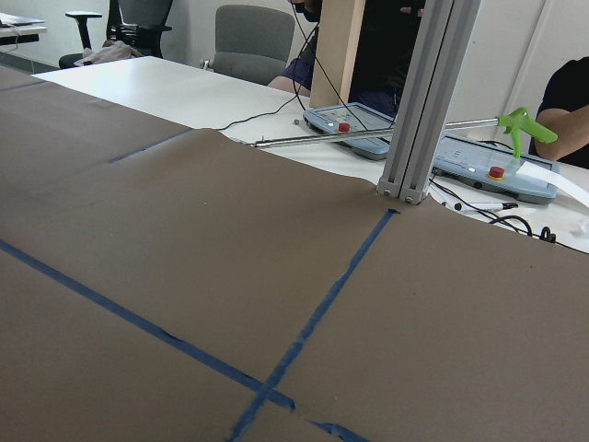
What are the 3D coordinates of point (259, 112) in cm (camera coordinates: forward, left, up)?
(120.2, 10.1, 30.2)

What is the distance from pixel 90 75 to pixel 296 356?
1.277 meters

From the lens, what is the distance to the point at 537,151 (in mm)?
1125

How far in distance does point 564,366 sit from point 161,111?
3.378ft

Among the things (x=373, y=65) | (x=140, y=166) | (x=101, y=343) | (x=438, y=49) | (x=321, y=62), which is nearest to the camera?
(x=101, y=343)

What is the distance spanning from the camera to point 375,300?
1.438ft

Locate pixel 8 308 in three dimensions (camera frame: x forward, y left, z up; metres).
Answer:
(0.375, 0.254, -0.078)

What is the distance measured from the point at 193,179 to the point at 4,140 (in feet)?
1.037

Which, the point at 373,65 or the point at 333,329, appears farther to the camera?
the point at 373,65

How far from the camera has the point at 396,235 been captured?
549 millimetres

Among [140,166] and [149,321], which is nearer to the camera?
[149,321]

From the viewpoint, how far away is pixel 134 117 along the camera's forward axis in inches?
31.49

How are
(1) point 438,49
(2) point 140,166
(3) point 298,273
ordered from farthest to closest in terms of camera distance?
1. (2) point 140,166
2. (1) point 438,49
3. (3) point 298,273

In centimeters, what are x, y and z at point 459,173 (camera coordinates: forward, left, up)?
(93.4, -36.0, 10.1)

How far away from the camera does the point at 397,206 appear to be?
60.8 cm

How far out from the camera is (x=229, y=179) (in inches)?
24.87

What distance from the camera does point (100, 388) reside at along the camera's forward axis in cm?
31.9

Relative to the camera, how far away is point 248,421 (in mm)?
310

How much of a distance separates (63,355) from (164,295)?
0.099 meters

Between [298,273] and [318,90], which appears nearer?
[298,273]

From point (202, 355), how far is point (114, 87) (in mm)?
1110

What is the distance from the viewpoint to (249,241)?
50.2cm

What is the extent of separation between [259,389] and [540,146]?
108.5 centimetres
